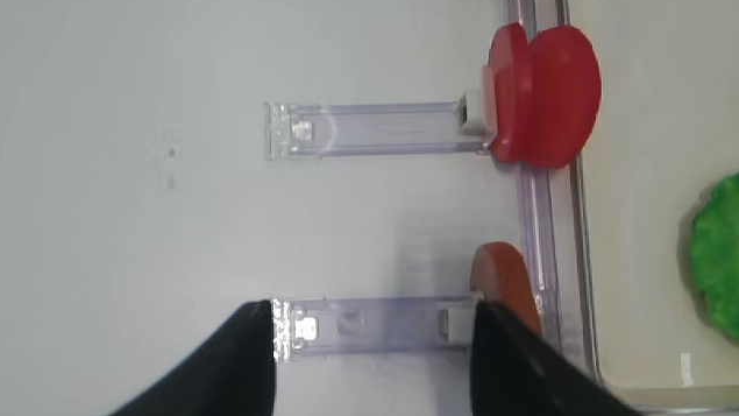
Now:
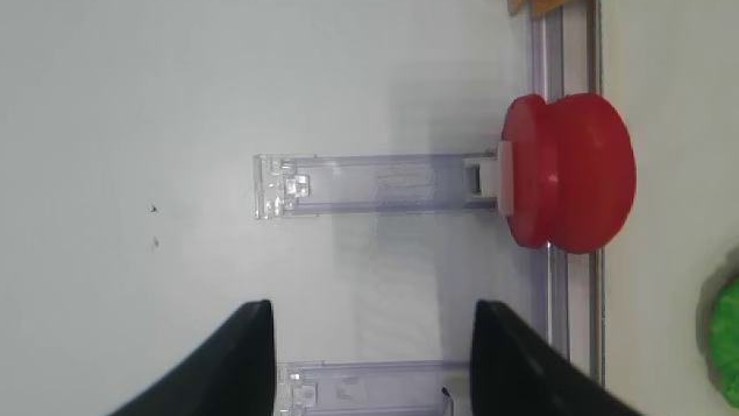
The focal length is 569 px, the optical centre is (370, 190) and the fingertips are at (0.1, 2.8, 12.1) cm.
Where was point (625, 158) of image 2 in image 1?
[590, 69]
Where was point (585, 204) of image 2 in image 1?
[558, 110]
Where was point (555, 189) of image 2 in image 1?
[530, 97]
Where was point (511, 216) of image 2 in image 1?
[494, 139]
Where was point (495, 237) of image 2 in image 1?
[482, 175]
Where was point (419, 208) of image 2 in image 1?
[413, 150]
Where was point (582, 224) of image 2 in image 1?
[555, 134]
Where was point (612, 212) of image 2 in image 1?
[581, 118]
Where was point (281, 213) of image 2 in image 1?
[287, 155]
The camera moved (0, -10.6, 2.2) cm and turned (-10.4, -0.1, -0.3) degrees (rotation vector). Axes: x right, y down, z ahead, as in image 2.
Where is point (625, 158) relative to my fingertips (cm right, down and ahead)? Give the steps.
Match in image 1: (590, 69)
Lens distortion: small
With the camera's turn undone = (590, 69) rotated by (10.4, 0.1, 0.3) degrees = (605, -43)
Parallax in y = -43 - 158 = -201 px
Pixels from centre = -43 - 190 = -233 px
Depth = (focal length · move down - pixels from centre · move ahead) / parallax = (569 · (-10.6) - (-233) · 2.2) / (-201) = (-6031.4 - (-512.6)) / (-201) = -5518.8 / (-201) = 27.5 cm
Right of the camera = (x - centre x) · depth / focal length = (625 - 370) · 27.5 / 569 = 12.3 cm
Down from the camera = (y - centre y) · depth / focal length = (158 - 190) · 27.5 / 569 = -1.5 cm
Offset = (right, down, depth) - fingertips = (12.3, -1.5, 27.5) - (0.1, 2.8, 12.1) = (12.2, -4.3, 15.4) cm
Between the fingers? no
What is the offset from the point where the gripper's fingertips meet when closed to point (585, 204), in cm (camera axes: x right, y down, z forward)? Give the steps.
Match in image 1: (558, 110)
Lens distortion: small
With the camera's turn undone = (558, 110) rotated by (10.4, 0.1, 0.3) degrees = (568, 2)
Parallax in y = 2 - 204 = -202 px
Pixels from centre = 2 - 190 = -188 px
Depth = (focal length · move down - pixels from centre · move ahead) / parallax = (569 · (-10.6) - (-188) · 2.2) / (-202) = (-6031.4 - (-413.6)) / (-202) = -5617.8 / (-202) = 27.8 cm
Right of the camera = (x - centre x) · depth / focal length = (585 - 370) · 27.8 / 569 = 10.5 cm
Down from the camera = (y - centre y) · depth / focal length = (204 - 190) · 27.8 / 569 = 0.7 cm
Offset = (right, down, depth) - fingertips = (10.5, 0.7, 27.8) - (0.1, 2.8, 12.1) = (10.4, -2.1, 15.7) cm
Between the fingers? no
